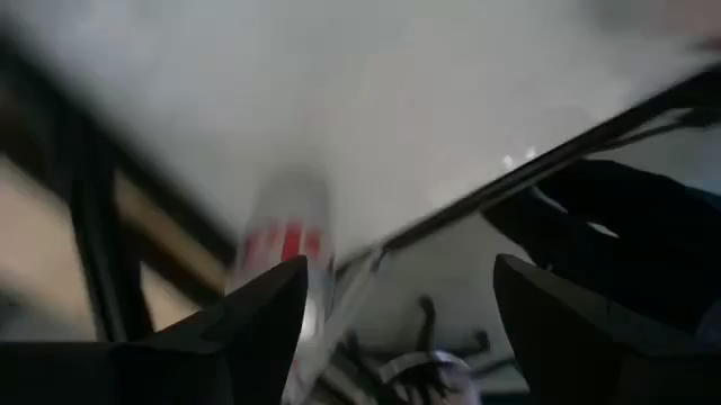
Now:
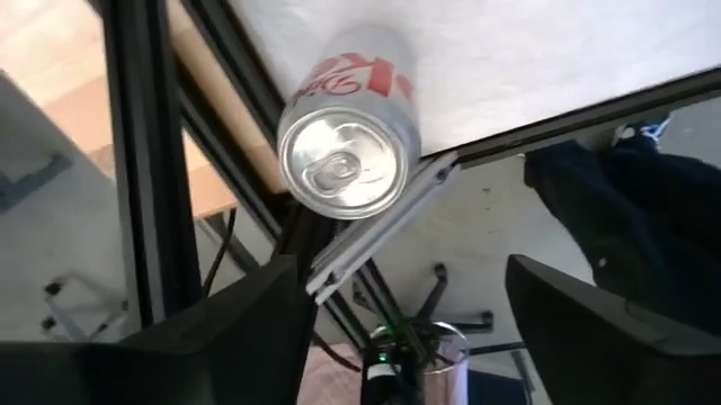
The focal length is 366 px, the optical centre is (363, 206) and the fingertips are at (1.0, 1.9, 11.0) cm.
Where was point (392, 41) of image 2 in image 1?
[306, 186]
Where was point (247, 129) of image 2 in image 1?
[197, 263]
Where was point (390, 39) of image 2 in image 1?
[304, 186]
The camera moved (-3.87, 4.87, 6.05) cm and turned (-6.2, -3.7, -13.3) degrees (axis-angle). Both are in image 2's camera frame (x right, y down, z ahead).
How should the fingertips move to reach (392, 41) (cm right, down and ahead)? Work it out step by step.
Match in image 1: (306, 186)
Lens distortion: small
Corrected for the turn = (306, 186) rotated by (6.2, 3.7, 13.3) degrees = (340, 137)
Parallax in y = 137 − 41 = 96 px
Pixels from centre = 137 − 206 = -69 px
Depth = (focal length × move down − pixels from centre × move ahead) ÷ parallax = (366 × 4.87 − (-69) × 6.05) ÷ 96 = (1782.42 − (-417.45)) ÷ 96 = 2199.87 ÷ 96 = 22.9 cm
Right of the camera = (x − centre x) × depth ÷ focal length = (392 − 363) × 22.9 ÷ 366 = 1.8 cm
Down from the camera = (y − centre y) × depth ÷ focal length = (41 − 206) × 22.9 ÷ 366 = -10.3 cm
From the fingertips = (right, down, depth) − fingertips = (1.8, -10.3, 22.9) − (1.0, 1.9, 11.0) = (0.8, -12.2, 11.9) cm
Between the fingers? no
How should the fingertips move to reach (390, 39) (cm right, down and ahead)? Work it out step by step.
Match in image 1: (304, 186)
Lens distortion: small
Corrected for the turn = (304, 186) rotated by (6.2, 3.7, 13.3) degrees = (338, 136)
Parallax in y = 136 − 39 = 97 px
Pixels from centre = 136 − 206 = -70 px
Depth = (focal length × move down − pixels from centre × move ahead) ÷ parallax = (366 × 4.87 − (-70) × 6.05) ÷ 97 = (1782.42 − (-423.5)) ÷ 97 = 2205.92 ÷ 97 = 22.7 cm
Right of the camera = (x − centre x) × depth ÷ focal length = (390 − 363) × 22.7 ÷ 366 = 1.7 cm
Down from the camera = (y − centre y) × depth ÷ focal length = (39 − 206) × 22.7 ÷ 366 = -10.4 cm
From the fingertips = (right, down, depth) − fingertips = (1.7, -10.4, 22.7) − (1.0, 1.9, 11.0) = (0.7, -12.3, 11.7) cm
Between the fingers? no
